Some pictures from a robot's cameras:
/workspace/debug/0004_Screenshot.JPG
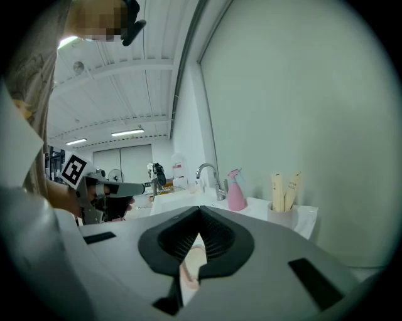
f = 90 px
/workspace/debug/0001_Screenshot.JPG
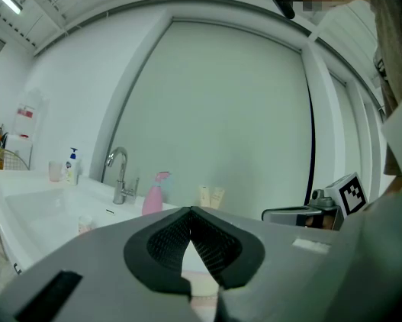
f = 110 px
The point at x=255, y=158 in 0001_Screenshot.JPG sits 0.74m from the camera.
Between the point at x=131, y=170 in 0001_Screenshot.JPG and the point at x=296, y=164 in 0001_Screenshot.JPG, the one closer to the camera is the point at x=131, y=170 in 0001_Screenshot.JPG.
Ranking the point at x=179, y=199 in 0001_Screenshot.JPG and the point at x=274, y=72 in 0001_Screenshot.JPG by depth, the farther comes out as the point at x=274, y=72 in 0001_Screenshot.JPG.
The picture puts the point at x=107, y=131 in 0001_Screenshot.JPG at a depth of 0.57m.
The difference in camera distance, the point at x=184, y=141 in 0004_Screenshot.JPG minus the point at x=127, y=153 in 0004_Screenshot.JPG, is -2.47m.
